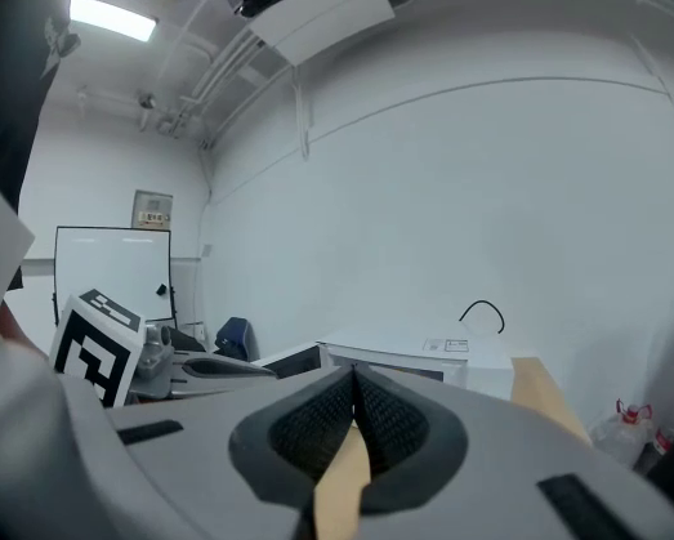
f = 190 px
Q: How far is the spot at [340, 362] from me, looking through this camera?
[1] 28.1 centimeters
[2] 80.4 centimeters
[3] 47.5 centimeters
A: [3] 47.5 centimeters
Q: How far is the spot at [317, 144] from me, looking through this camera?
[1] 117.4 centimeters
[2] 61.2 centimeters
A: [1] 117.4 centimeters
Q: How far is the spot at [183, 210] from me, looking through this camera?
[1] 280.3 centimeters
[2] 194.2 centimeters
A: [2] 194.2 centimeters
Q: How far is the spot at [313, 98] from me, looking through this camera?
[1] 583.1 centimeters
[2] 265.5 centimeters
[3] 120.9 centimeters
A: [3] 120.9 centimeters
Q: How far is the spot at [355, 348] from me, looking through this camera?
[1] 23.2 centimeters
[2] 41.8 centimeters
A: [2] 41.8 centimeters
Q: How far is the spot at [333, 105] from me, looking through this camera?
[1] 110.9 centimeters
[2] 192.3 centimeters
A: [1] 110.9 centimeters
